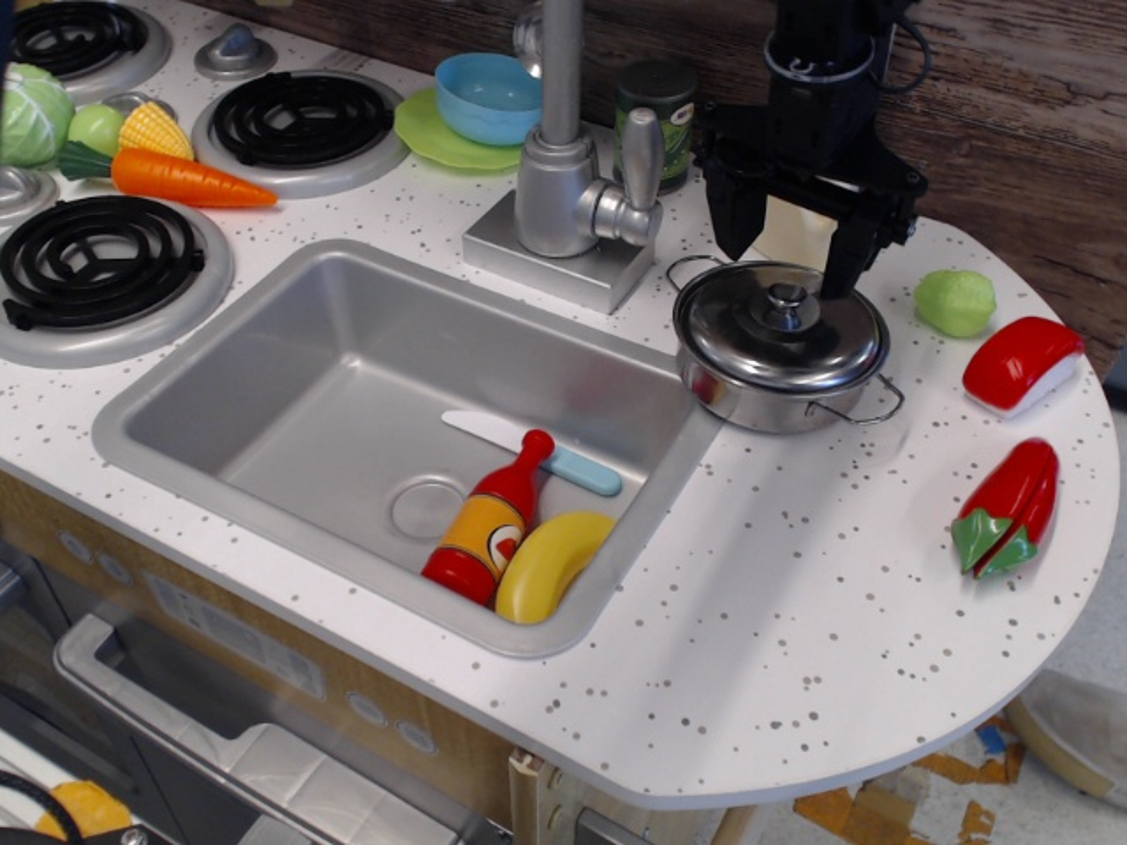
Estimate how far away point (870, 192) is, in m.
0.434
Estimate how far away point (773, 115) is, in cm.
42.4
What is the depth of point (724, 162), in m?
0.458
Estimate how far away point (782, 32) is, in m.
0.395
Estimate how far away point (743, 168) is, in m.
0.460
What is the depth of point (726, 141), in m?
0.461
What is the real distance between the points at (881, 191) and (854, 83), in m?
0.046
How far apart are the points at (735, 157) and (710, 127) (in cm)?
1.7
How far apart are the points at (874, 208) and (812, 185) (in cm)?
3.0
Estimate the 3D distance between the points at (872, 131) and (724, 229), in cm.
7.7
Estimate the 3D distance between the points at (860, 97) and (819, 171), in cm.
3.2
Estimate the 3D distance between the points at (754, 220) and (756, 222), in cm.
0.3
